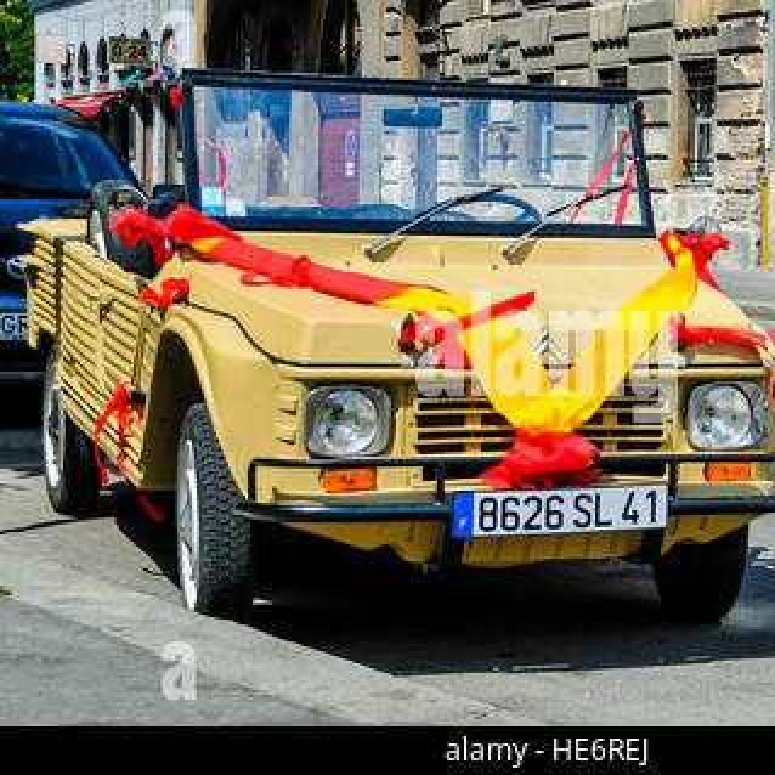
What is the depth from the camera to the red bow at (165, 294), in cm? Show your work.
Edge pixels: (142, 301), (189, 282)
Real size across the line of sight ≈ 15.6 cm
Size in pixels = √((189 - 142)² + (301 - 282)²) = 51 px
Focal length ≈ 2000 px
Distance from the camera = focal length × real size / size in pixels = 2000 × 15.6 / 51 = 611.8 cm
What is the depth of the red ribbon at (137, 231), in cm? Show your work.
Edge pixels: (112, 215), (172, 255)
Real size across the line of sight ≈ 23.5 cm
Size in pixels = √((172 - 112)² + (255 - 215)²) = 72 px
Distance from the camera = focal length × real size / size in pixels = 2000 × 23.5 / 72 = 652.8 cm
